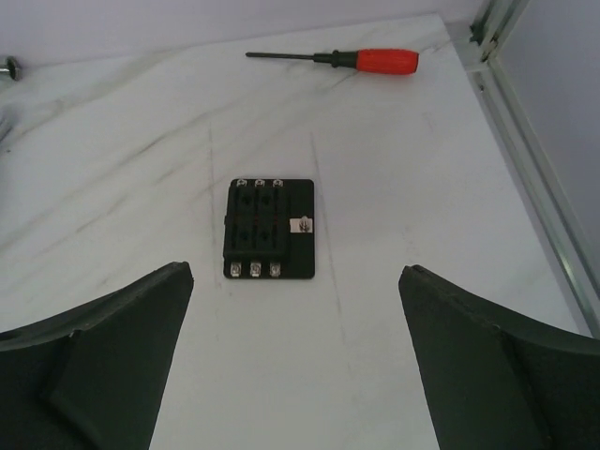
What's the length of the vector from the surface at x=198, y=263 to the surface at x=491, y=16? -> 15.3 inches
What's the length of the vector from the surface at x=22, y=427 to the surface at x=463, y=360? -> 3.7 inches
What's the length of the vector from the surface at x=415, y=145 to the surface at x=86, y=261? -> 11.6 inches
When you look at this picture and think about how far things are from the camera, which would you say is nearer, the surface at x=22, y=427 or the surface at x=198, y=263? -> the surface at x=22, y=427
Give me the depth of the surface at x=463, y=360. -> 3.7 inches
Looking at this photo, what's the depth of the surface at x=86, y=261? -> 11.5 inches
